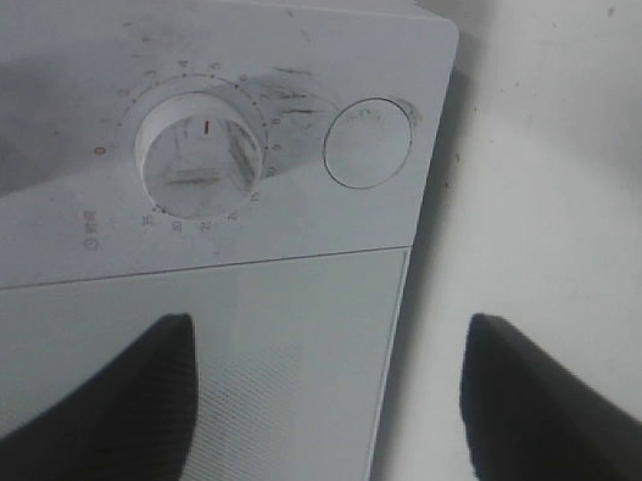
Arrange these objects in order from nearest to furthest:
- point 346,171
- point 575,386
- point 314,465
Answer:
point 575,386, point 346,171, point 314,465

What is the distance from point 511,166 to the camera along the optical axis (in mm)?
221

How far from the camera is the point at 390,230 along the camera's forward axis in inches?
9.71

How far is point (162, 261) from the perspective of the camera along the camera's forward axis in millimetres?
215

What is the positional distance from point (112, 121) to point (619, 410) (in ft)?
0.510

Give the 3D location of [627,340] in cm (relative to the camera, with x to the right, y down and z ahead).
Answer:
(9.0, 2.9, 18.0)

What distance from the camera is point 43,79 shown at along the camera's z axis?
172 mm

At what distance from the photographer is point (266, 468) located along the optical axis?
0.288 meters

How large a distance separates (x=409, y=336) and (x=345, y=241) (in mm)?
82

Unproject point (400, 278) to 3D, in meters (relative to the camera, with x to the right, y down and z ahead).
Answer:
(0.034, 0.016, 0.262)

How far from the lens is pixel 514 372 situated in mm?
96

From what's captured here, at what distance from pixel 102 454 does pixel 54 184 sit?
0.433ft

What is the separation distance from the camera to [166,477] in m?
0.106

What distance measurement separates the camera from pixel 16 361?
215mm

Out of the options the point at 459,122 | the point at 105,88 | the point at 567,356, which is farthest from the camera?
the point at 459,122

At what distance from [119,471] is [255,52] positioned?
0.458 ft

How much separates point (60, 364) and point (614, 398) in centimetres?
18.4

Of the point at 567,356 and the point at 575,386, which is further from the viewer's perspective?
the point at 567,356

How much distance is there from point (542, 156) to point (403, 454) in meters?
0.181

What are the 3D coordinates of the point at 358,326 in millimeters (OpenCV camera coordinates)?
(16, 37, 267)

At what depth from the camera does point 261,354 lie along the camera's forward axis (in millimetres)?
255

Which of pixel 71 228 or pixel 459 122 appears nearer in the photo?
pixel 71 228
